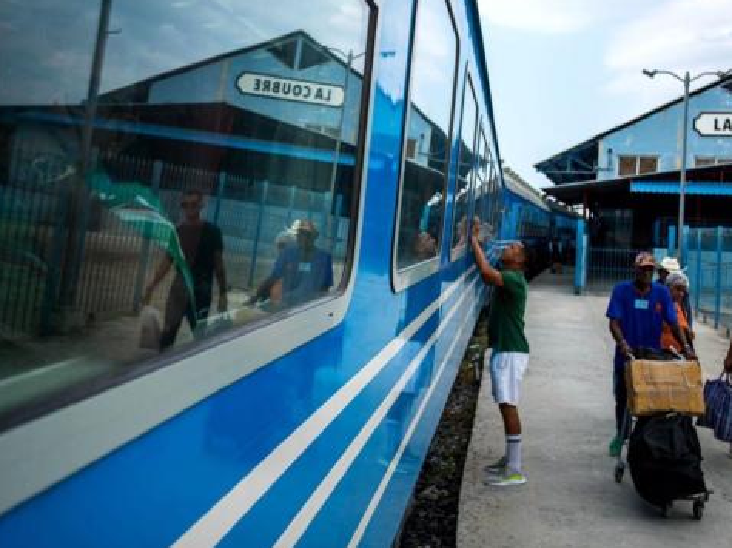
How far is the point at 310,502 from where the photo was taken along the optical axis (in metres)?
1.59

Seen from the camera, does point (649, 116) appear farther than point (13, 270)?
Yes

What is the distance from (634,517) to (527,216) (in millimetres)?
17198

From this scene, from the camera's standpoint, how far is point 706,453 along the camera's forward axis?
529 centimetres

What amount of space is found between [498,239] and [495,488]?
6.76 metres

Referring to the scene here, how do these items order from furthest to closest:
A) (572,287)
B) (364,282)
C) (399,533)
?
(572,287)
(399,533)
(364,282)

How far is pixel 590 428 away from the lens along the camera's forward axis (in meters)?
5.80

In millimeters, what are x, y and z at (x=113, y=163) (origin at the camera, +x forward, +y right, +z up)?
(864, -313, 137)

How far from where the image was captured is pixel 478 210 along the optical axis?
666cm

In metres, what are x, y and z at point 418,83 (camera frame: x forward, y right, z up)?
(2.65, 0.20, 0.74)

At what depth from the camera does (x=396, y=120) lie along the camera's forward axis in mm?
2292

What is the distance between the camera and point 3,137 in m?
0.73

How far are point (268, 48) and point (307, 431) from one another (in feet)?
2.72

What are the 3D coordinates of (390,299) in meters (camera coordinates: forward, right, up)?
(2.49, 0.09, -0.09)

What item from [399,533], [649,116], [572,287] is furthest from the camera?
[649,116]

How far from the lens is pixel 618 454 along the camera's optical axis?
4.70m

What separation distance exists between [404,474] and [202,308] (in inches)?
91.8

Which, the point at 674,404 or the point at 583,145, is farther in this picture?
the point at 583,145

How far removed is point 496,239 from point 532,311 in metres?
3.83

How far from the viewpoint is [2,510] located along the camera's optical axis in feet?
2.11

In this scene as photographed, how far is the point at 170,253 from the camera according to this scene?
1.02 meters

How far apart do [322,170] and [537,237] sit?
23.5m

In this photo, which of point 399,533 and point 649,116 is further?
point 649,116
